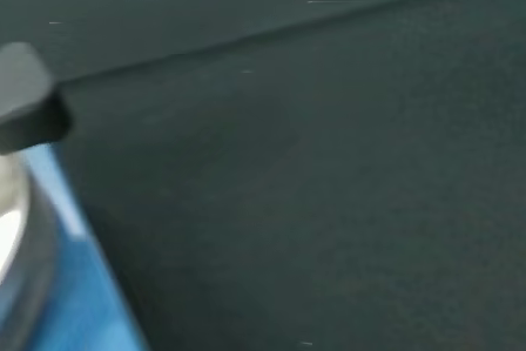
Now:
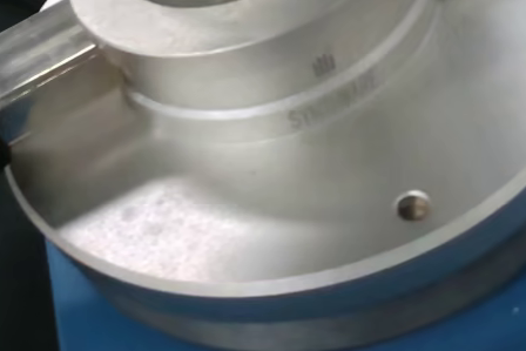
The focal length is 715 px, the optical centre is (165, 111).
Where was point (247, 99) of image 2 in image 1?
out of view
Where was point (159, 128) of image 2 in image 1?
out of view
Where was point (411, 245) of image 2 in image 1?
out of view
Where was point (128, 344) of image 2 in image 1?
out of view
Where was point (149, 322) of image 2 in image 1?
out of view
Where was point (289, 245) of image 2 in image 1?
out of view
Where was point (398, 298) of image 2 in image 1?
out of view
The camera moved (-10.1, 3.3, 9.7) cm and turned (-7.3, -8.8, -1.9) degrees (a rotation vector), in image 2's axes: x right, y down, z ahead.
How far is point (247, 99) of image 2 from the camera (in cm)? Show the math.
Match in image 1: out of view, so can't triangulate
Depth ≈ 14.0 cm
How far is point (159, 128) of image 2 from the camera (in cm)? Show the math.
Match in image 1: out of view, so can't triangulate
Depth ≈ 15.6 cm
